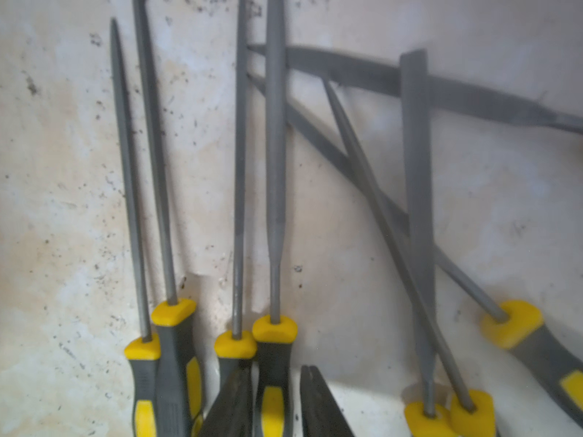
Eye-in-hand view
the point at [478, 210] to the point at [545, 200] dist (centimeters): 2
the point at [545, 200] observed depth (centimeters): 8
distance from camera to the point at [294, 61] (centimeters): 8
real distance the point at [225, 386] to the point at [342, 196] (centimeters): 7
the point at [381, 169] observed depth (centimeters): 9
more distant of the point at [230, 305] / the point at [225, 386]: point at [230, 305]
